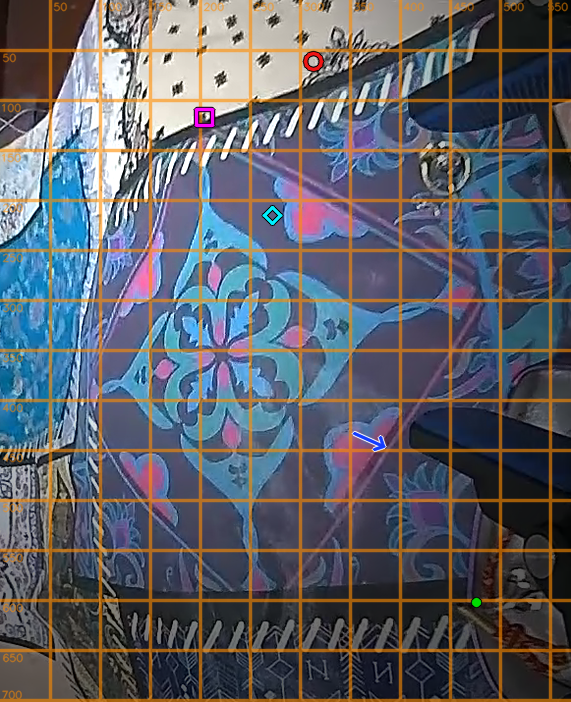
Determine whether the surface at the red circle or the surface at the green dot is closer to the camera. The surface at the green dot.
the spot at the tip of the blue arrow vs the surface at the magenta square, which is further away The surface at the magenta square.
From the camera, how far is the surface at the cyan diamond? Roughly 230 mm.
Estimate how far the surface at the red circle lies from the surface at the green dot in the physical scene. Roughly 216 mm.
